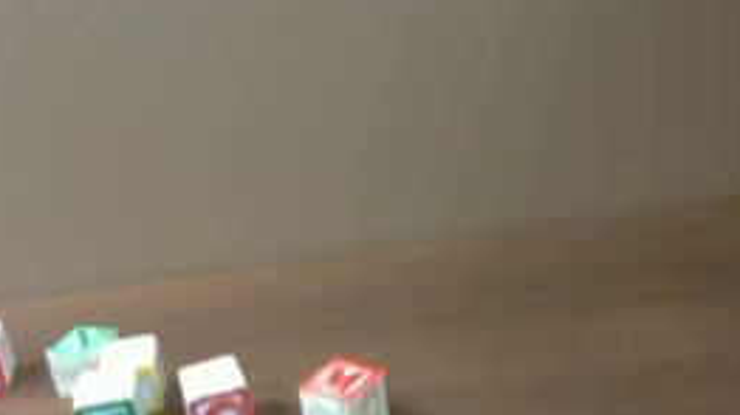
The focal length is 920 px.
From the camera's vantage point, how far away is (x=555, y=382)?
450mm

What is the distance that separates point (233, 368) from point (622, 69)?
1.073 feet

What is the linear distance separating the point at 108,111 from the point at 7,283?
146 mm

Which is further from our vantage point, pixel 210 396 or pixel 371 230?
pixel 371 230

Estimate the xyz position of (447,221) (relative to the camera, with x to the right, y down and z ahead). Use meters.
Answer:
(0.053, 0.011, 0.634)

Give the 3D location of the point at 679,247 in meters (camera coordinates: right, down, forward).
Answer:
(0.191, 0.025, 0.575)

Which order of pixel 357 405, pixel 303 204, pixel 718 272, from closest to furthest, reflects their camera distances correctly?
pixel 357 405
pixel 718 272
pixel 303 204

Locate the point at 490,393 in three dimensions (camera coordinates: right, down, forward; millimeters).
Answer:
(59, 92, 448)

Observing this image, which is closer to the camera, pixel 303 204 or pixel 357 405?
pixel 357 405

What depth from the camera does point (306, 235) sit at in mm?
629

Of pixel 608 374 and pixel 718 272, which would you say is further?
pixel 718 272

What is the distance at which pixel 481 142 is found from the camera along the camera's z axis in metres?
0.614

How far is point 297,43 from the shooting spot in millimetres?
581

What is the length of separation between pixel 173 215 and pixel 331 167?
0.367ft

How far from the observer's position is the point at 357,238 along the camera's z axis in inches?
24.93

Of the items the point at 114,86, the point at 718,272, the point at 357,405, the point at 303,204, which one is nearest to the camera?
the point at 357,405

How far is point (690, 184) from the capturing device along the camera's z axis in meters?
0.637

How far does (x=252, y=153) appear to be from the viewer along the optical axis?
23.82 inches

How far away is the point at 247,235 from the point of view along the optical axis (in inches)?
24.64

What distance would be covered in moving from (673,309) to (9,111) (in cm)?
42.0

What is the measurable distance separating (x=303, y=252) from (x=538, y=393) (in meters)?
0.236

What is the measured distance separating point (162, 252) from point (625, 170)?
32.0cm

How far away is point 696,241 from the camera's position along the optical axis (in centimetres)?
57.6
